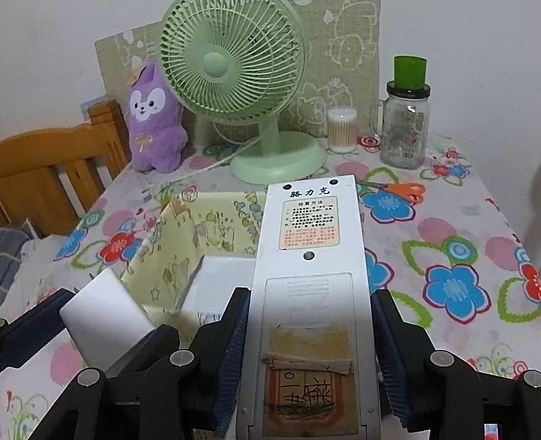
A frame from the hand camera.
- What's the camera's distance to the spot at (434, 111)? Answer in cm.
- 57.0 cm
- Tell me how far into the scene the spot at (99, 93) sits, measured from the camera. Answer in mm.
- 635 mm
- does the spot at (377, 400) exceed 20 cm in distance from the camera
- No
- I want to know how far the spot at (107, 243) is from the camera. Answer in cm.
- 46.1 cm
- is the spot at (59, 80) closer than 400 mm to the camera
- No
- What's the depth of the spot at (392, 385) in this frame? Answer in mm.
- 76 mm
